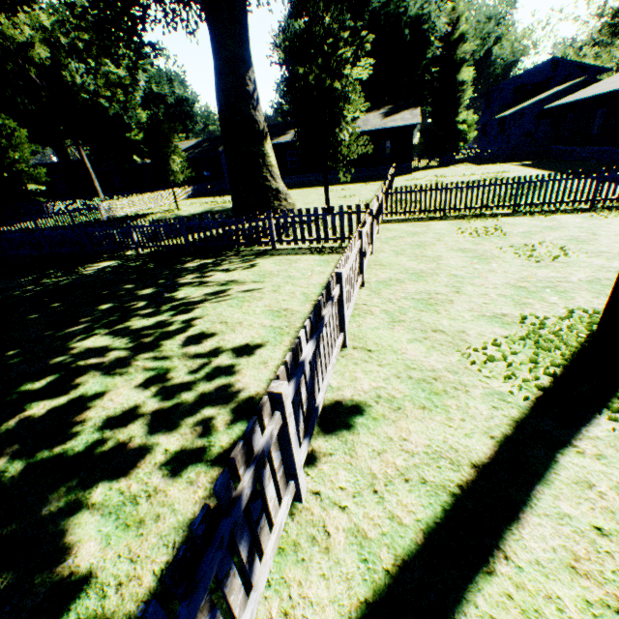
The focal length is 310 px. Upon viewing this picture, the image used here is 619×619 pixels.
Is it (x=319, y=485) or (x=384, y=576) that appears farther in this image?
(x=319, y=485)

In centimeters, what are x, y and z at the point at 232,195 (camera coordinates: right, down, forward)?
(-416, -615, 1675)

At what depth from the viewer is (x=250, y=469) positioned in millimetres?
1921

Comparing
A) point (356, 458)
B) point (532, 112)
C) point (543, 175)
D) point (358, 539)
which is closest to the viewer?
point (358, 539)

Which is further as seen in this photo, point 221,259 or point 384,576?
point 221,259

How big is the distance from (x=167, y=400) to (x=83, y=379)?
5.92ft

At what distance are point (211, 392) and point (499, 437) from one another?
353 centimetres

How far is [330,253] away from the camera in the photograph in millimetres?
9727

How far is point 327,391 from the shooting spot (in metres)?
4.10

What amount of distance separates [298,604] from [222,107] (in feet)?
59.3

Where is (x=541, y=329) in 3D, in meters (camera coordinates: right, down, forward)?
(3.61, 0.31, 4.83)

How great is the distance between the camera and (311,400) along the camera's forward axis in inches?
132

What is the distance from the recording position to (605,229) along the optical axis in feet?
29.2

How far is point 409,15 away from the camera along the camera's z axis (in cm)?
3453

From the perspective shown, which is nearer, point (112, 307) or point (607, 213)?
point (112, 307)

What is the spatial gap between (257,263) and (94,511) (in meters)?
7.49

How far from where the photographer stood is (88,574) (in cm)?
248

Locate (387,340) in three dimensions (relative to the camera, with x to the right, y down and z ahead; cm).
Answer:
(126, 51, 501)

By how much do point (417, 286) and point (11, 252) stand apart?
18.5m

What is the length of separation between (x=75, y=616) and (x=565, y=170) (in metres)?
29.8

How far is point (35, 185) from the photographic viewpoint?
1212 inches

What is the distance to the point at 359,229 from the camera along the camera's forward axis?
655 centimetres

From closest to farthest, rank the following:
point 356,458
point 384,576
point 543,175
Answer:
point 384,576 → point 356,458 → point 543,175
